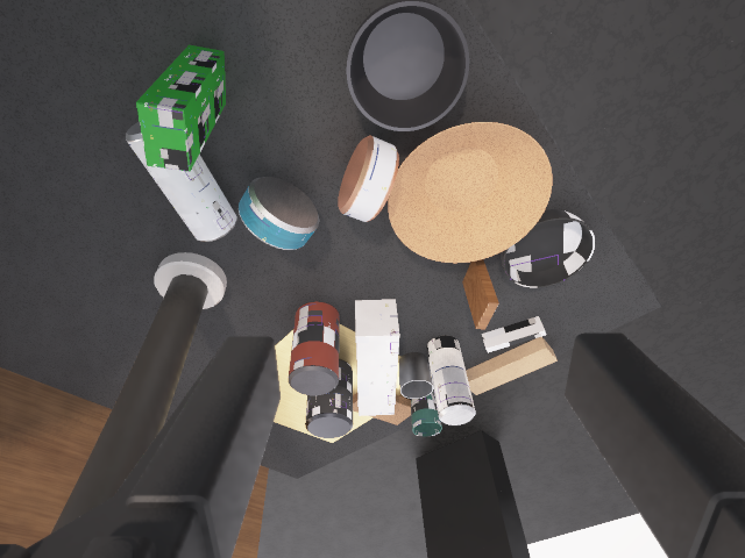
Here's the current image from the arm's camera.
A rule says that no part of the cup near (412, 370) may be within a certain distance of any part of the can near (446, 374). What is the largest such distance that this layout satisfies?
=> 11 millimetres.
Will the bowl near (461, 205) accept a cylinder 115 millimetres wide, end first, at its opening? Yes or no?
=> Yes.
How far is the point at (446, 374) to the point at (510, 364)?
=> 144 millimetres.
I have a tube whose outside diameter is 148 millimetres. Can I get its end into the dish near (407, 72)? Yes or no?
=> No.
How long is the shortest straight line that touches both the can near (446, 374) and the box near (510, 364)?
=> 65 millimetres.
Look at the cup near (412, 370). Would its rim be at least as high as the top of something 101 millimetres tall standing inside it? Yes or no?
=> No.
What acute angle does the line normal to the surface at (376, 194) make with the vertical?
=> 13 degrees.
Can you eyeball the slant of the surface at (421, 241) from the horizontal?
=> 45 degrees.
